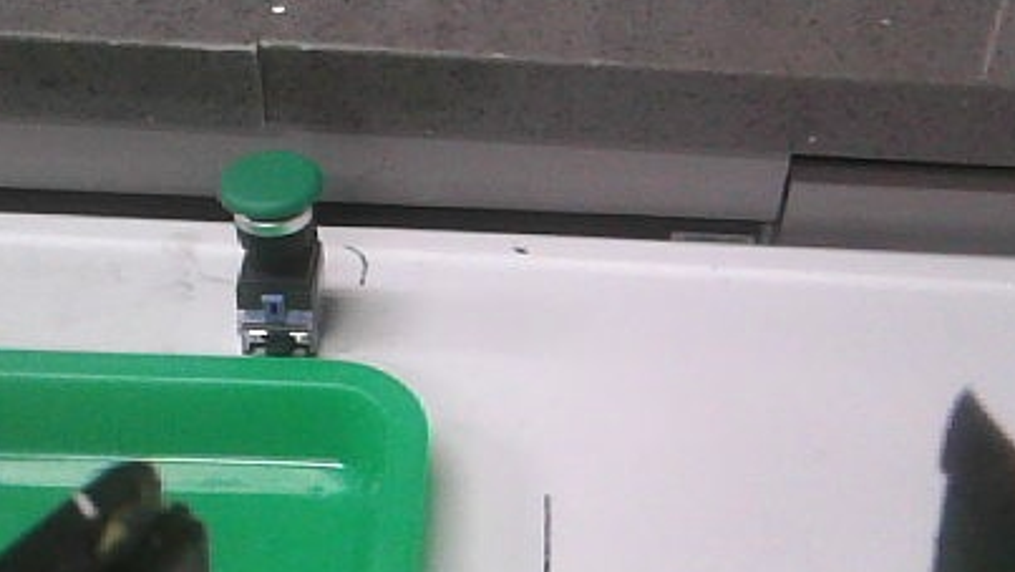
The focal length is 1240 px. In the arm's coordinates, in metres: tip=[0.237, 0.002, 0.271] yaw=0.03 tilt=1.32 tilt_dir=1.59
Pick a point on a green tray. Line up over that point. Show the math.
Green tray: at (368, 462)
Going straight down, the gripper lands: below the image
Offset right in the image: about -0.060 m
Offset up in the image: about 0.228 m
Image right, in the arm's axes = (cos(yaw), sin(yaw)) = (cos(0.03), sin(0.03)) = (1.000, 0.030)
Image up, in the arm's axes = (-sin(yaw), cos(yaw)) = (-0.030, 1.000)
Move = offset right * image right + offset up * image up = -0.060 * (1.000, 0.030) + 0.228 * (-0.030, 1.000) = (-0.067, 0.226) m
Target = tip + move = (0.237, 0.002) + (-0.067, 0.226) = (0.170, 0.228) m
Length of the move = sqrt((-0.067)^2 + 0.226^2) = 0.236 m
Already lined up (within 0.02 m)? 0.236 >= 0.02, so no
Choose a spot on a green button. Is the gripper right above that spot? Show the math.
Green button: at (270, 187)
Going straight down, the gripper lands: below the image
Offset right in the image: about -0.099 m
Offset up in the image: about 0.298 m
Image right, in the arm's axes = (cos(yaw), sin(yaw)) = (cos(0.03), sin(0.03)) = (1.000, 0.030)
Image up, in the arm's axes = (-sin(yaw), cos(yaw)) = (-0.030, 1.000)
Move = offset right * image right + offset up * image up = -0.099 * (1.000, 0.030) + 0.298 * (-0.030, 1.000) = (-0.108, 0.295) m
Target = tip + move = (0.237, 0.002) + (-0.108, 0.295) = (0.129, 0.297) m
Length of the move = sqrt((-0.108)^2 + 0.295^2) = 0.314 m
Lined up (within 0.02 m)? 0.314 >= 0.02, so no
